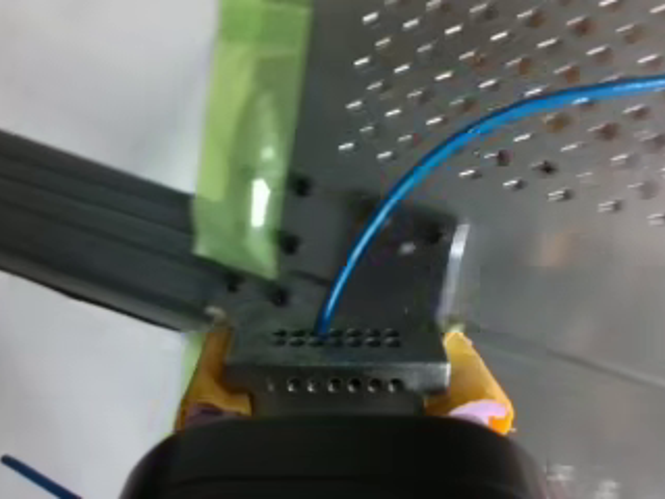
What's the depth to the surface at (127, 350)?
37.3 cm or so.
the camera and the surface at (626, 462) more than 62 cm apart? Yes or no?
no
Straight-line distance, the surface at (626, 462) to the surface at (57, 117)?
35.6 cm
From where the camera sits, does the surface at (402, 310) lie nearer than the surface at (57, 117)? Yes or no?
yes
